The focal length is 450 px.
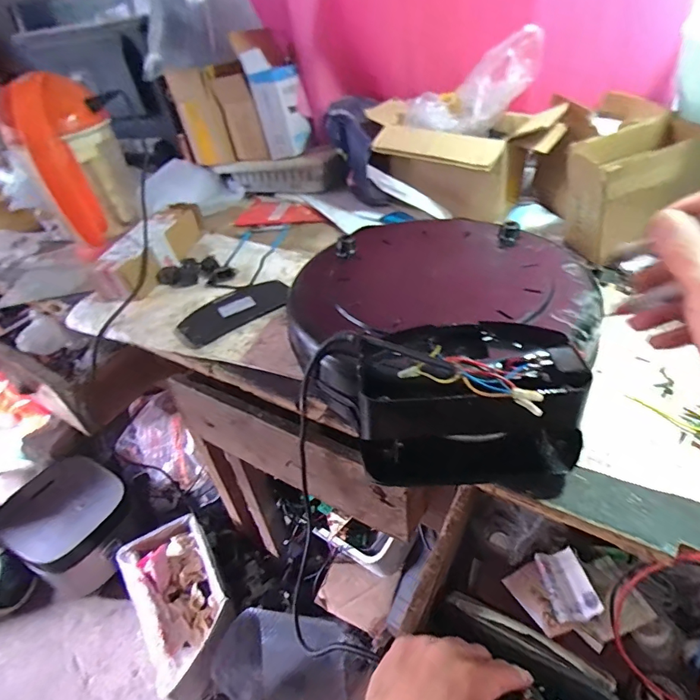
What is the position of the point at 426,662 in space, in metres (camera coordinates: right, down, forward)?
(0.058, 0.238, 0.341)

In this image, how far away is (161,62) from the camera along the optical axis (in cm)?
88.4

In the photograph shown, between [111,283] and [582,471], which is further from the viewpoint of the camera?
[111,283]

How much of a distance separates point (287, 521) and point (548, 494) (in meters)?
0.791

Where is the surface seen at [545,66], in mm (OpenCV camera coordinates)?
(319, -463, 731)

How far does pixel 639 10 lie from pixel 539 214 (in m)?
0.310

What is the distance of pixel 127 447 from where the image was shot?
1.227 metres

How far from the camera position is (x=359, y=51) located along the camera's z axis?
84.2cm

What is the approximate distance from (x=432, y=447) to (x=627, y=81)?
71.8 cm

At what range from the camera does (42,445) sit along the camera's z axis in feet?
4.115

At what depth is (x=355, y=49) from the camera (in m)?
0.840

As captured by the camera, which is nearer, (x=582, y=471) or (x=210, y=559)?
(x=582, y=471)

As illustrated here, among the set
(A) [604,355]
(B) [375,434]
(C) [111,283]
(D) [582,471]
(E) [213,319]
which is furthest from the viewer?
(C) [111,283]

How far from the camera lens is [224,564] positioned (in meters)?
1.089

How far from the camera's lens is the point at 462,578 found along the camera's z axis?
1.625 ft

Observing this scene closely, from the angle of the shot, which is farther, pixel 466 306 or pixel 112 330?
pixel 112 330

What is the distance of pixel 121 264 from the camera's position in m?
0.686

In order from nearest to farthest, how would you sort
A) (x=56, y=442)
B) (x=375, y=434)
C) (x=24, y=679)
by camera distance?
(x=375, y=434), (x=24, y=679), (x=56, y=442)

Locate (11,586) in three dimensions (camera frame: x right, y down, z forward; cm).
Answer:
(-82.1, 57.4, 108.6)

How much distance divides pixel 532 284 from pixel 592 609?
31.1cm

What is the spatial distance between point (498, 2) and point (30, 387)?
3.273ft

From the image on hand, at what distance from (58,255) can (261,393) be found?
0.595 meters

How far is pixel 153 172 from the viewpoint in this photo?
3.228 feet
